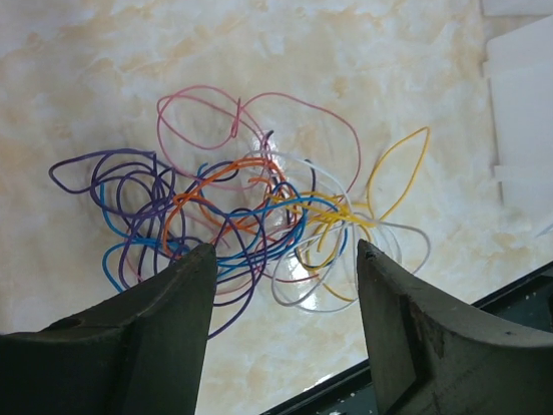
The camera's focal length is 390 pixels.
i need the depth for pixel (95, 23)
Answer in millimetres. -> 224
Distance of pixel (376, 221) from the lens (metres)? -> 0.303
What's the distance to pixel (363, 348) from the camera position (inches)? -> 12.0
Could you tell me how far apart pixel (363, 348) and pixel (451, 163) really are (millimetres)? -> 169
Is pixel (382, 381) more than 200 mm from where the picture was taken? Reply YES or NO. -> NO
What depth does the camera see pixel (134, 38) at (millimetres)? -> 232
